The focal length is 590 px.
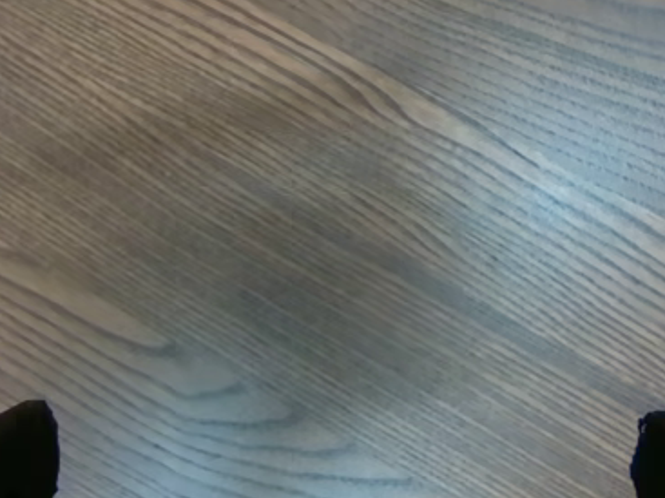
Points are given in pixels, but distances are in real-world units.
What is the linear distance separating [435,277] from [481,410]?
0.067 m

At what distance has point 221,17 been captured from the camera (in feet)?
0.892

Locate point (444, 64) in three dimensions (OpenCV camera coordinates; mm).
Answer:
(51, -84, 262)

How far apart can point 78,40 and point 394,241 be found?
17.9 cm

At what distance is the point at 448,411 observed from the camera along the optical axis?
0.281 meters

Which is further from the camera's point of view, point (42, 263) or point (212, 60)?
point (42, 263)

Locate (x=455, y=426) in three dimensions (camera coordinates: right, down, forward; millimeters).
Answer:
(59, 84, 281)

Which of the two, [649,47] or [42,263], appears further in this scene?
[42,263]

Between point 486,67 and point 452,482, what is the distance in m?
0.196

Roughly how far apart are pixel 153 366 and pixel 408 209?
14.8 cm

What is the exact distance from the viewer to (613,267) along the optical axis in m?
0.263

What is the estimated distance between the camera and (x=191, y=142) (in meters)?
0.281

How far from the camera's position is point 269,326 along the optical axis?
0.286 meters

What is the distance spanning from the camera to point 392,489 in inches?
11.37

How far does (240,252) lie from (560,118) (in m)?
0.161

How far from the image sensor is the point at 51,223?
29.4cm

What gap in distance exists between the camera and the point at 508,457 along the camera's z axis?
0.280 metres

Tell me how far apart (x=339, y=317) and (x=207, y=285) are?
66 millimetres

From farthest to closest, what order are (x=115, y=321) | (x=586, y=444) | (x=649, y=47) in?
1. (x=115, y=321)
2. (x=586, y=444)
3. (x=649, y=47)

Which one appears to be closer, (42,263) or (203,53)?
(203,53)

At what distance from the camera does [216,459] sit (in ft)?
0.977

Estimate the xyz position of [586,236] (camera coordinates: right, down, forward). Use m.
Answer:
(0.116, -0.006, 0.263)

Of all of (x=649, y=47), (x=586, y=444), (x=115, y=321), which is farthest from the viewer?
(x=115, y=321)
